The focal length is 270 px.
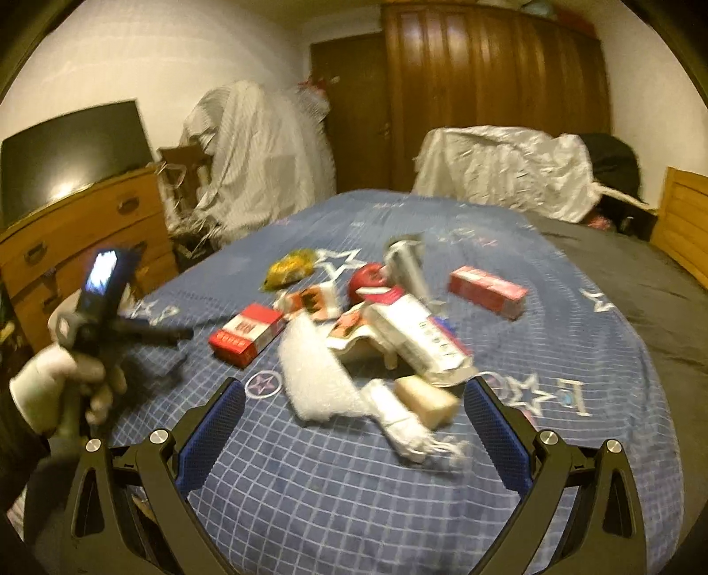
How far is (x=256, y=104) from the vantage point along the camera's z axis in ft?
3.782

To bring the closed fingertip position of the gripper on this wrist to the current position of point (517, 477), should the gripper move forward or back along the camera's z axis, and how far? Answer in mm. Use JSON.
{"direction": "back", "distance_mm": 66}

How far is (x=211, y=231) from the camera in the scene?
105.0 centimetres

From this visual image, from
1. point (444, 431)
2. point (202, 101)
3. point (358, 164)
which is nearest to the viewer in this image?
point (444, 431)

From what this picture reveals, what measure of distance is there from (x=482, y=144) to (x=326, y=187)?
1.273m

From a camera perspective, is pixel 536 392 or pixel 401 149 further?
pixel 401 149

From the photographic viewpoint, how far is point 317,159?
1.878 m

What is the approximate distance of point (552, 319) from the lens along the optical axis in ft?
1.078

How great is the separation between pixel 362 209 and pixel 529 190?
0.992m

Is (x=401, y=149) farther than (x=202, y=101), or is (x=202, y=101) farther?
(x=401, y=149)

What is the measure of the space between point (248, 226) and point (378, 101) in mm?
1805

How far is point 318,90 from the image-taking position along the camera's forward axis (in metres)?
1.941

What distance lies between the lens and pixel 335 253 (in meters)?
0.573

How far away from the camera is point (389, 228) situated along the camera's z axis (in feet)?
2.338

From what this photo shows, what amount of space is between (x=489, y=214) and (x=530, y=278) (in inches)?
22.85

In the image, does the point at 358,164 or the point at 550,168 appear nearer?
the point at 550,168

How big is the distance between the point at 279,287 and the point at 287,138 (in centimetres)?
148.3

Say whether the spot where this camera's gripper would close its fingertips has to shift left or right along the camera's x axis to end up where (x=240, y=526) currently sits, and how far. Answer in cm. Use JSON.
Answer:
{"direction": "left", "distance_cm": 8.4}

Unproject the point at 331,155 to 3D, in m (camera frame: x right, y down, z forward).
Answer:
(-0.187, -1.327, 2.172)

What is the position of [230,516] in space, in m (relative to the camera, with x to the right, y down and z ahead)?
(-0.092, 0.160, 0.145)

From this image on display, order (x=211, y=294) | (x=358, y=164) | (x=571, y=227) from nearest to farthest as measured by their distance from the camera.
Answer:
1. (x=211, y=294)
2. (x=571, y=227)
3. (x=358, y=164)

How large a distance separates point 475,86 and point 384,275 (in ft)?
6.451

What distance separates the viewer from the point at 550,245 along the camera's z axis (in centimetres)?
63.4

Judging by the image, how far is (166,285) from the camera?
0.457 m

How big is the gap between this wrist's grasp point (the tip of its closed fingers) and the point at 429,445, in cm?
10.4

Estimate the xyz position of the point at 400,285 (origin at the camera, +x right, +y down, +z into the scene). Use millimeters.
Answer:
(62, -25, 350)

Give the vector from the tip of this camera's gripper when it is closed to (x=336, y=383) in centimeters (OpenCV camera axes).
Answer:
(-1.5, 3.1, 10.2)
